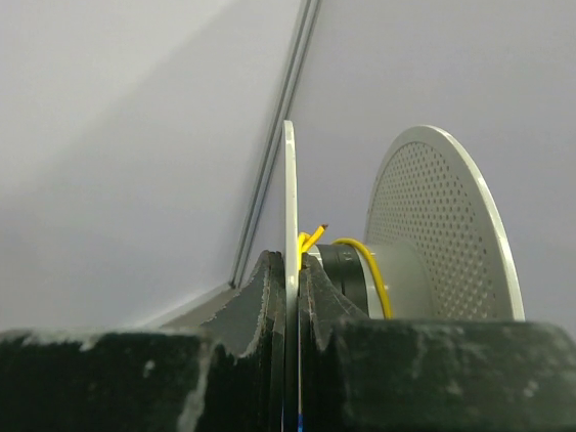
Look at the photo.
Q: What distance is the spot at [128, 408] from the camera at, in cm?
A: 3.1 cm
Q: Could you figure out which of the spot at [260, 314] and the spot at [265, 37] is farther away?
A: the spot at [265, 37]
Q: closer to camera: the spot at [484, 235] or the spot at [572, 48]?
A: the spot at [484, 235]
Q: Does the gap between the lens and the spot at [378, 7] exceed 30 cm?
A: yes
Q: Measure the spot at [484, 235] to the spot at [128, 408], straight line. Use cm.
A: 12.1 cm
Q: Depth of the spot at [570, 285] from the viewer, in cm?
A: 69.8 cm
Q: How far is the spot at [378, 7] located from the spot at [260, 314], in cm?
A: 84.0 cm
